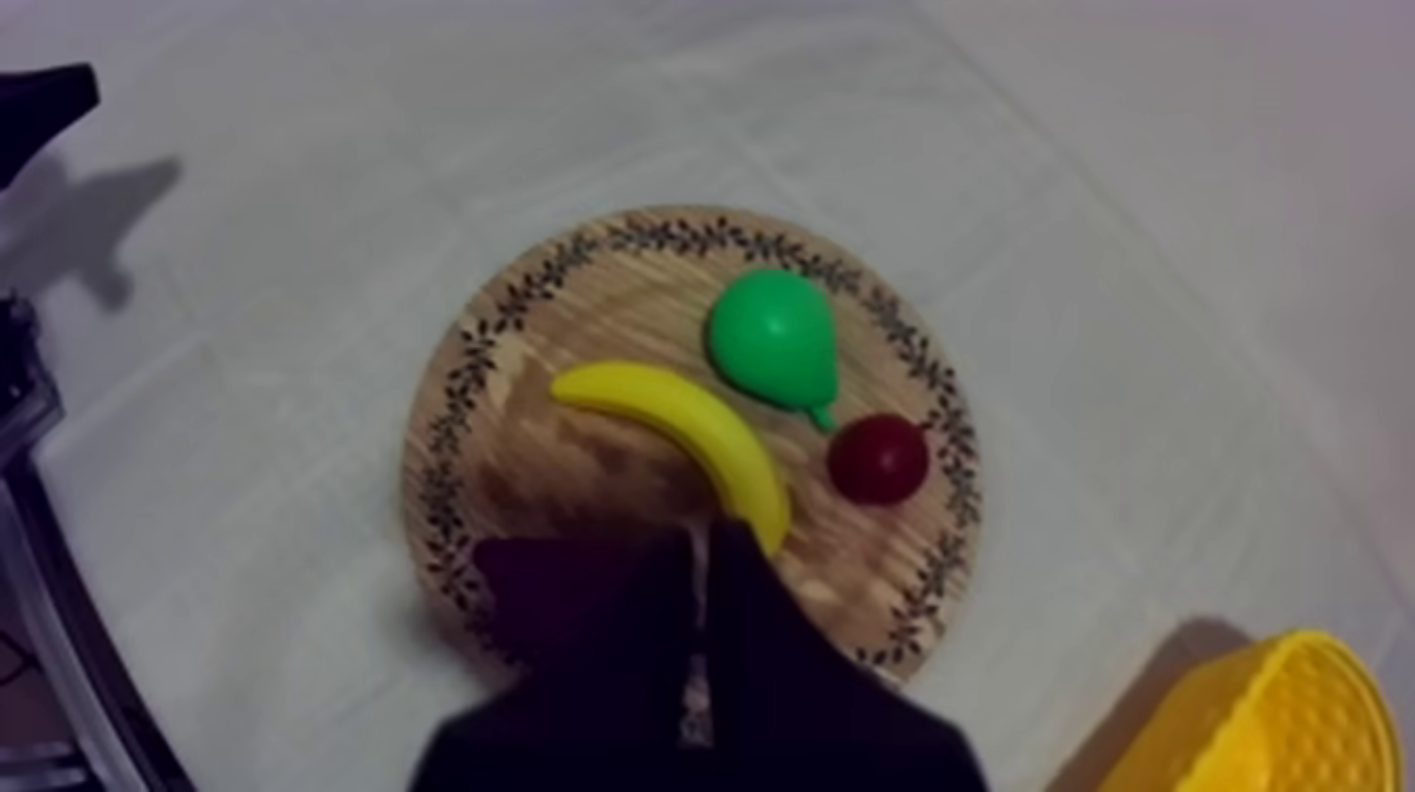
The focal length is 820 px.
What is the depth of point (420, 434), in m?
0.398
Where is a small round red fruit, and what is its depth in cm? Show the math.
Location: (877, 460)
Opposite edges: (828, 459), (927, 459)
Apparent span = 927 − 828 = 99 px
True span ≈ 5.1 cm
Distance = focal length × true span ÷ apparent span = 820 × 5.1 ÷ 99 = 42.2 cm
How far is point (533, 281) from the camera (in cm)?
43.7
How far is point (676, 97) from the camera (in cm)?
49.9
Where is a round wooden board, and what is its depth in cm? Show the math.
Location: (523, 466)
Opposite edges: (409, 424), (975, 454)
Apparent span = √((975 − 409)² + (454 − 424)²) = 567 px
True span ≈ 30.4 cm
Distance = focal length × true span ÷ apparent span = 820 × 30.4 ÷ 567 = 44.0 cm
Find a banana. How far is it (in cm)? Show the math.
Location: (636, 392)
Opposite edges: (591, 364), (788, 509)
Apparent span = √((788 − 591)² + (509 − 364)²) = 245 px
True span ≈ 12.2 cm
Distance = focal length × true span ÷ apparent span = 820 × 12.2 ÷ 245 = 40.8 cm
